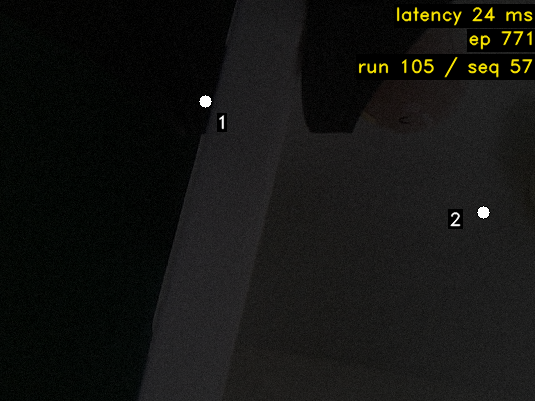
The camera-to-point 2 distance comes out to 34.5 centimetres.
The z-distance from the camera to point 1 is 9.8 centimetres.
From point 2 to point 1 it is 31.6 centimetres.
